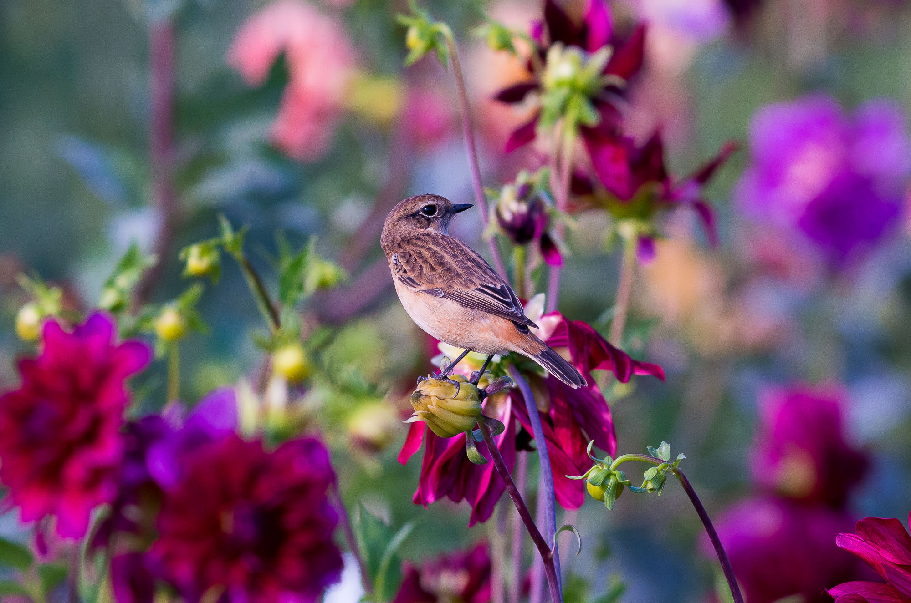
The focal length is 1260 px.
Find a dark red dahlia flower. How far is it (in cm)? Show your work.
Position in the image: (555, 422)
Edge pixels: (417, 504), (628, 356)
Apparent size = sqrt((628 - 417)^2 + (504 - 356)^2) = 258 px
Physical size ≈ 12.2 cm
Depth = focal length * physical size / apparent size = 1260 * 12.2 / 258 = 59.6 cm
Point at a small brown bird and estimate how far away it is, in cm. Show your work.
Position in the image: (458, 288)
Edge pixels: (389, 213), (573, 386)
Apparent size = sqrt((573 - 389)^2 + (386 - 213)^2) = 253 px
Physical size ≈ 11.0 cm
Depth = focal length * physical size / apparent size = 1260 * 11.0 / 253 = 54.8 cm
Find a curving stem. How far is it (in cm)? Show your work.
Position in the image: (545, 463)
Edge pixels: (513, 366), (560, 588)
Apparent size = sqrt((560 - 513)^2 + (588 - 366)^2) = 227 px
Physical size ≈ 9.6 cm
Depth = focal length * physical size / apparent size = 1260 * 9.6 / 227 = 53.3 cm
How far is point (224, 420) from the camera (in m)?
0.74
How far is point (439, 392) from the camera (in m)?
0.51
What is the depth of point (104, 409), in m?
0.69
